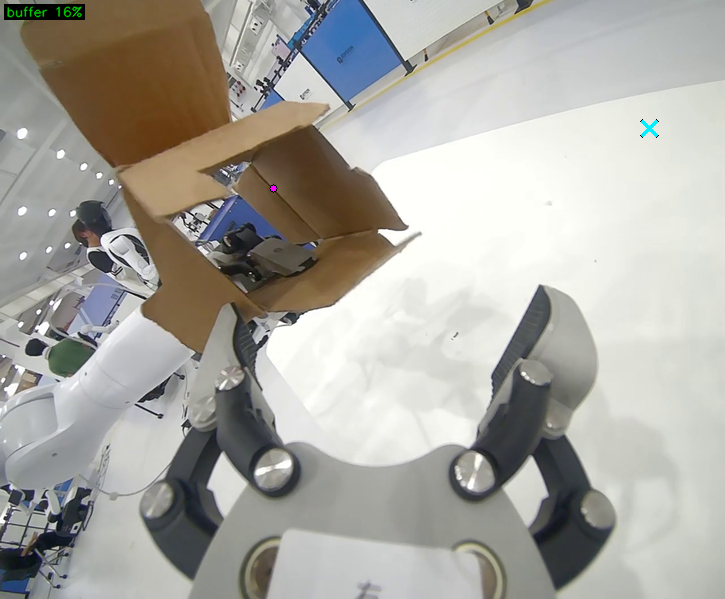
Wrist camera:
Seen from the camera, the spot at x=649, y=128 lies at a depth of 311 millimeters.
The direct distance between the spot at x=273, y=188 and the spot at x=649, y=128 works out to 442 millimeters.
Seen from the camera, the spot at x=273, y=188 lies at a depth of 197 millimeters.
